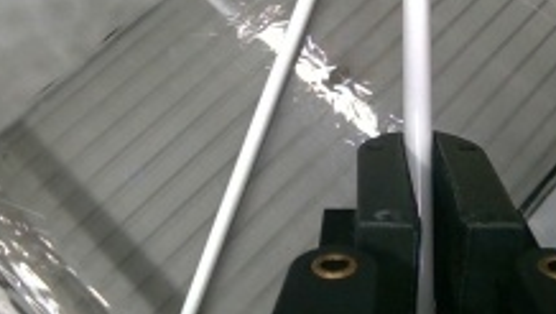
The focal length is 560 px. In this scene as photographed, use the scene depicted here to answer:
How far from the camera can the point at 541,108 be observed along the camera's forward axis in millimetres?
188

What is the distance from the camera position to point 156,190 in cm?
20.3

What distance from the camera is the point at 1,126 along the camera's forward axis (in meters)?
0.218

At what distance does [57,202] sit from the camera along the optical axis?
208 millimetres

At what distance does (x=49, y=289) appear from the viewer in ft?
0.655

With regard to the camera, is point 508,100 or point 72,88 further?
point 72,88

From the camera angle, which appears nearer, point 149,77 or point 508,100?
point 508,100

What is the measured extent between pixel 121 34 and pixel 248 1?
0.051 meters

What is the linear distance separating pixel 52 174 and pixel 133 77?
0.148 feet

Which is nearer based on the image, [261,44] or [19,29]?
[19,29]

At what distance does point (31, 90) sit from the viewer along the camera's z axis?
217mm

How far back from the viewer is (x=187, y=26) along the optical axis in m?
0.221

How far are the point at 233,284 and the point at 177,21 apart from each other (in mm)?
103

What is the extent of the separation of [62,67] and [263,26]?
76mm

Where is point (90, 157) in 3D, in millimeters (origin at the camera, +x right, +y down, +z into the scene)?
(-66, 0, 211)

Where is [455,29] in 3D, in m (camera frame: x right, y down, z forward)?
(0.068, -0.049, 0.203)

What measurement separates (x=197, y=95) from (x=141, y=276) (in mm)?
67

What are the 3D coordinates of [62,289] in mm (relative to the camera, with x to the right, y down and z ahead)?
(-71, 44, 199)

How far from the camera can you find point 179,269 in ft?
0.636

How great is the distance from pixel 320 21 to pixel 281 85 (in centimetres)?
3.0

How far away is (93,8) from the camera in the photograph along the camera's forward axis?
207mm
